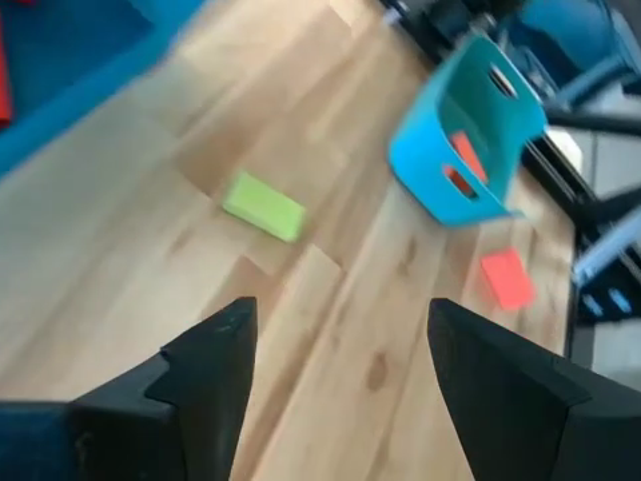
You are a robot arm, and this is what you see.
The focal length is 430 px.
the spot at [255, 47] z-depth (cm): 39.0
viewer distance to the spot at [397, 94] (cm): 49.3
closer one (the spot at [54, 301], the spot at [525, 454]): spot at [525, 454]
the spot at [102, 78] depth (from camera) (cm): 24.6
